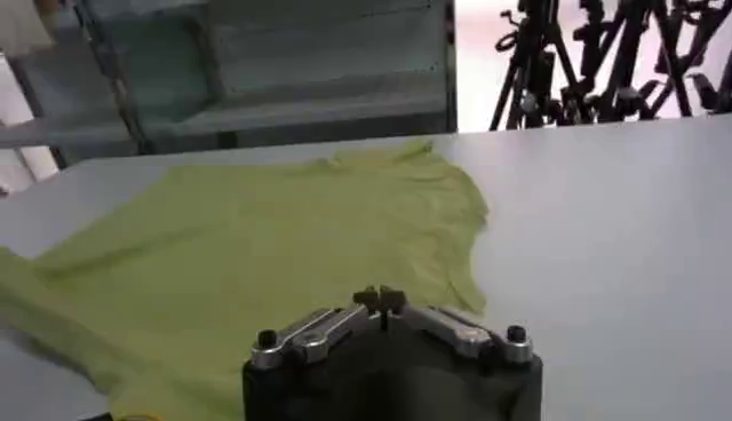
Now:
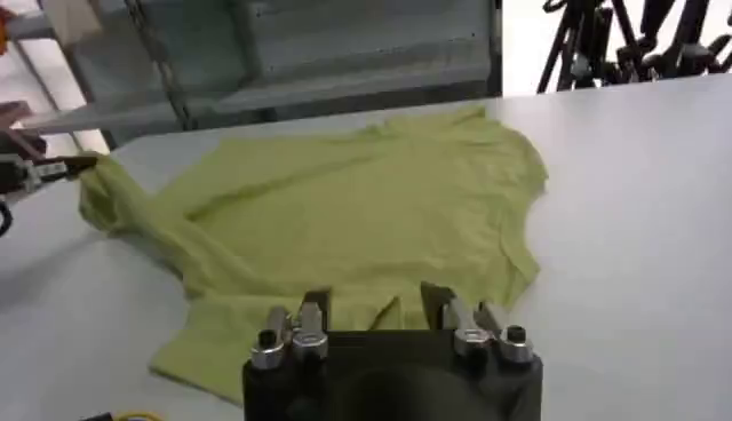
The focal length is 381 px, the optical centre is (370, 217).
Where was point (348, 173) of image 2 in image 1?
[297, 205]
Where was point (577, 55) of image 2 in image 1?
[525, 91]
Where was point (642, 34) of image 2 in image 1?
[582, 76]
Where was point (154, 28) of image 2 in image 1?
[111, 47]
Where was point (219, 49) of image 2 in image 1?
[179, 71]
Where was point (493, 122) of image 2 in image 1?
[437, 159]
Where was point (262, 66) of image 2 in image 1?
[225, 89]
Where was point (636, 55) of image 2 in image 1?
[578, 95]
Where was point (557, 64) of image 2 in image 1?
[508, 101]
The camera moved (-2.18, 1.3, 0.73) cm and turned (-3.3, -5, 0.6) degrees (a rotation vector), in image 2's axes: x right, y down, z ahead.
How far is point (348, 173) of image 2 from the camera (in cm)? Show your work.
Same point in image 1: (297, 205)
Lens distortion: small
Without the rotation = (297, 205) rotated by (3.3, 5, -0.6) degrees = (331, 184)
Shift in x = 331 - 348 = -17 px
Pixels from centre = 331 - 370 = -39 px
Depth = (focal length * move right - pixels from centre * move ahead) / shift = (381 * (-2.18) - (-39) * 0.73) / (-17) = (-830.58 - (-28.47)) / (-17) = -802.11 / (-17) = 47.2 cm
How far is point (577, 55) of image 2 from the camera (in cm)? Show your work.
Same point in image 1: (525, 91)
Lens distortion: small
Without the rotation = (525, 91) rotated by (3.3, 5, -0.6) degrees = (568, 58)
Shift in x = 568 - 577 = -9 px, too small to triangulate
Depth by eye ≈ 100.4 cm
